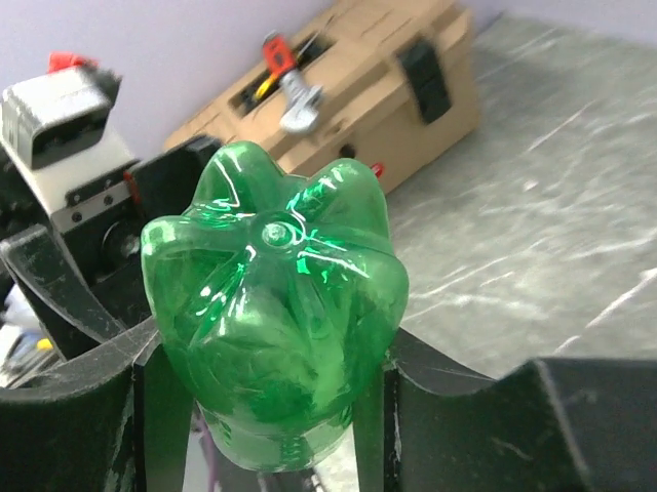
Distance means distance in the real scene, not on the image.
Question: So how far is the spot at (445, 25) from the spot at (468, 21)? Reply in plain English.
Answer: ~0.031 m

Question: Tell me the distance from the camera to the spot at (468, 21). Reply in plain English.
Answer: Roughly 0.561 m from the viewpoint.

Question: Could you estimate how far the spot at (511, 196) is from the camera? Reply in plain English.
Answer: 0.611 m, roughly.

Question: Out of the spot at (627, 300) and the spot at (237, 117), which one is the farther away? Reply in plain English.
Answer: I think the spot at (237, 117).

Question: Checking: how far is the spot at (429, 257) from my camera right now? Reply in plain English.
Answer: Close to 0.613 m.

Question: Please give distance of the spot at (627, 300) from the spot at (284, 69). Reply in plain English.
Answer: They're about 0.483 m apart.

